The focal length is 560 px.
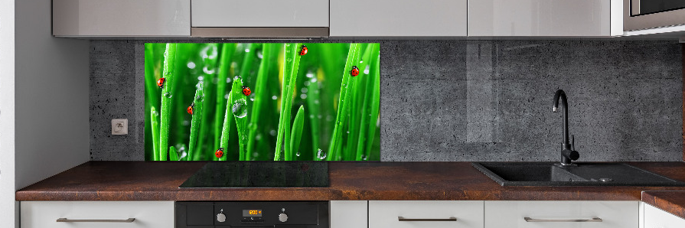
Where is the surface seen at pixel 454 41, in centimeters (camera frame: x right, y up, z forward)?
(51, 33, 253)

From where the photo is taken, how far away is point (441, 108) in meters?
2.54

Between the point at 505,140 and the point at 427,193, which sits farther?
the point at 505,140

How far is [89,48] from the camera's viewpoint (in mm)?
2496

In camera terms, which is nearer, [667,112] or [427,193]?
[427,193]

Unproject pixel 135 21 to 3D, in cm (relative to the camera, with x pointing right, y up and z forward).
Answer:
(-79, 36, 211)

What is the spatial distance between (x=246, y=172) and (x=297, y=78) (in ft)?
1.72

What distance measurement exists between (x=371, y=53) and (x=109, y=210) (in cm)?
127

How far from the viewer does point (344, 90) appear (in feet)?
8.22

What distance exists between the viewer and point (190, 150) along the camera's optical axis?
2.52 m

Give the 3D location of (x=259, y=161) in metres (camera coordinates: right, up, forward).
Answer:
(-0.38, -0.22, 2.53)

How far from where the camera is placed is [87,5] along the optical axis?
210cm

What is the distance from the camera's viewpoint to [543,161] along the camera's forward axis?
2.54 m

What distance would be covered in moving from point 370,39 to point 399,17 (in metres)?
0.34

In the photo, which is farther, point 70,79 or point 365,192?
point 70,79

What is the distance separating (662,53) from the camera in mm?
2522

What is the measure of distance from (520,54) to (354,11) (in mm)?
856

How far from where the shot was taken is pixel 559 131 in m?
2.54

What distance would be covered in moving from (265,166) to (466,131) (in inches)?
36.3

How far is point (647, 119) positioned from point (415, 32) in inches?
47.8

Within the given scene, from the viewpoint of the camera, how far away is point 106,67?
8.19 ft
